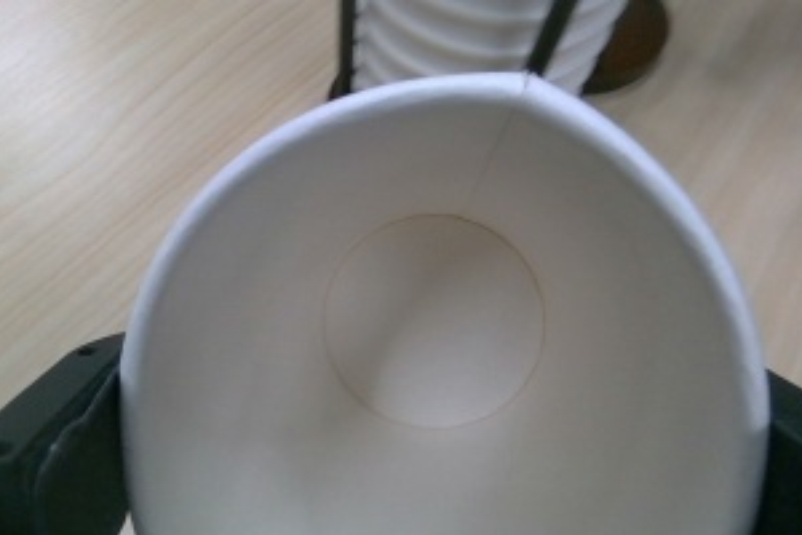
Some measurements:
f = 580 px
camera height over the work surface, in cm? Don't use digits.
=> Nineteen centimetres
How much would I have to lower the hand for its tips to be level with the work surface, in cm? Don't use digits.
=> Nine centimetres
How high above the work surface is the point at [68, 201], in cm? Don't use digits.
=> Zero centimetres
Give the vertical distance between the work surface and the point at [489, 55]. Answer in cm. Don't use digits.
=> Eight centimetres
